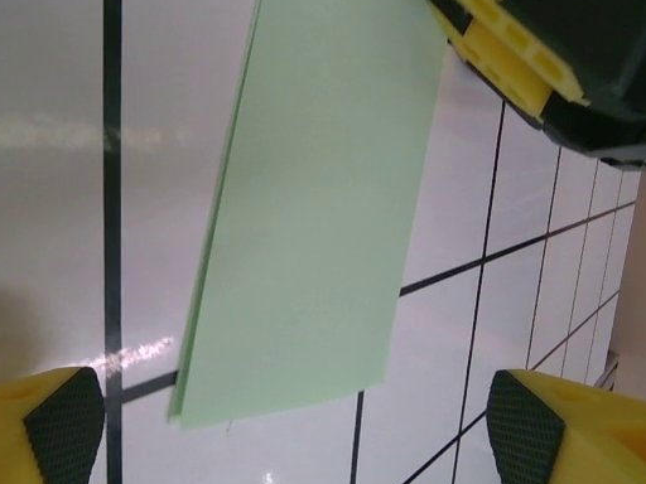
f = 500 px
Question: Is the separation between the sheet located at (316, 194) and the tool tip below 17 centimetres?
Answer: Yes

